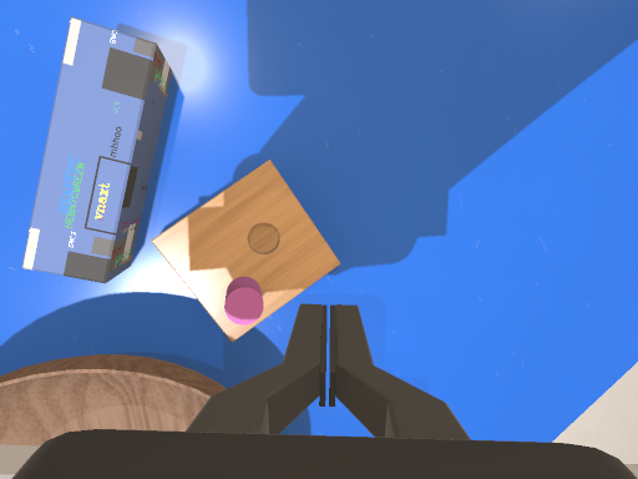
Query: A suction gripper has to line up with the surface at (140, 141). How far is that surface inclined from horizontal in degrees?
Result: 89
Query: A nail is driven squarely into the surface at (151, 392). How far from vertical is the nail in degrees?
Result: 26
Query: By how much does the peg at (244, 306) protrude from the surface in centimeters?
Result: 2
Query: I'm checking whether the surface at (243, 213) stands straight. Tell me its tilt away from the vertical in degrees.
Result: 90
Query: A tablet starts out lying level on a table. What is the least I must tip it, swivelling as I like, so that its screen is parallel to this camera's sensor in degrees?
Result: 13
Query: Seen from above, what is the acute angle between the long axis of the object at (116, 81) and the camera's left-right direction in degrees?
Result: 76
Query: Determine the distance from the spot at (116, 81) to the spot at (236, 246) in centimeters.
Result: 8
